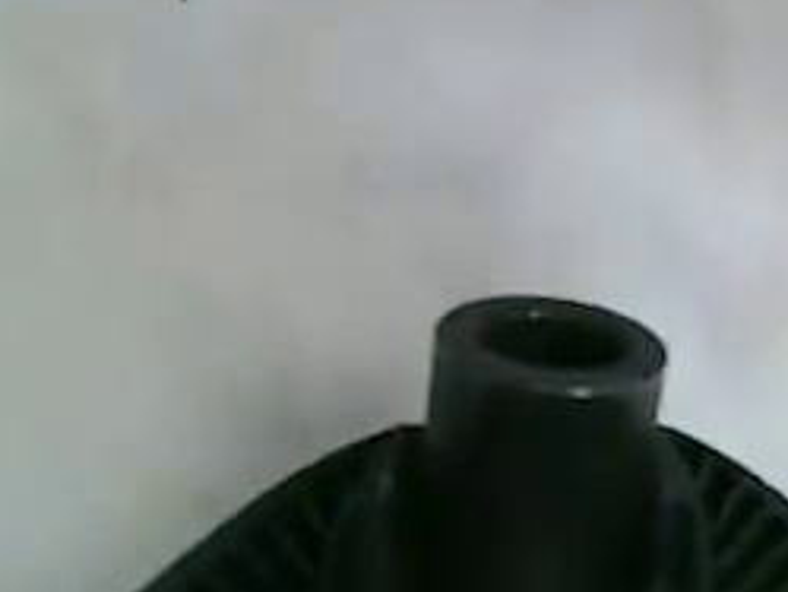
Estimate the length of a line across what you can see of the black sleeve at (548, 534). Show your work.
Physical size ≈ 2.1 cm
Opposite edges: (406, 520), (658, 545)
Size in pixels = √((658 − 406)² + (545 − 520)²) = 253 px
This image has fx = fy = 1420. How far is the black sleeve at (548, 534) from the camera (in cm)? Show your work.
Depth = focal length × physical size ÷ size in pixels = 1420 × 2.1 ÷ 253 = 11.8 cm
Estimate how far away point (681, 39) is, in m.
0.142
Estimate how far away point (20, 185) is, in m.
0.144
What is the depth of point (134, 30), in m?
0.144
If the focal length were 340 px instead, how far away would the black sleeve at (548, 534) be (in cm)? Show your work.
Depth = focal length × physical size ÷ size in pixels = 340 × 2.1 ÷ 253 = 2.8 cm
